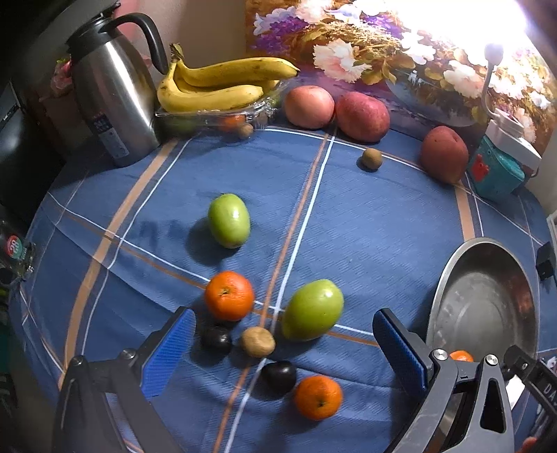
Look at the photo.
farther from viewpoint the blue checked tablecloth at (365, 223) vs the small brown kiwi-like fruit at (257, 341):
the blue checked tablecloth
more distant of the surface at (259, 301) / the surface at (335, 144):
the surface at (335, 144)
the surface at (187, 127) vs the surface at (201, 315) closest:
the surface at (201, 315)
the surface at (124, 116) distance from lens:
7.8 inches
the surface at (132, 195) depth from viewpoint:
9.2 inches
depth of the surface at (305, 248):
7.7 inches
